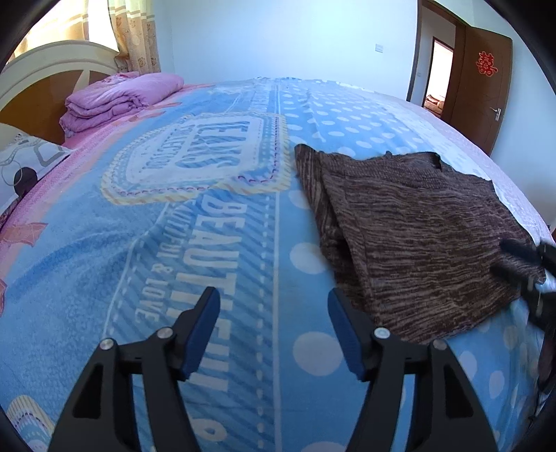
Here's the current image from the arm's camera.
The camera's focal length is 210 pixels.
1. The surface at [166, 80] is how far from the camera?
70cm
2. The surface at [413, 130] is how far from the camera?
42cm
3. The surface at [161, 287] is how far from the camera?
14cm
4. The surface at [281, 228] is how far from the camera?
18cm
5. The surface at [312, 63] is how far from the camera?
147cm
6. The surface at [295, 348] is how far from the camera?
11cm
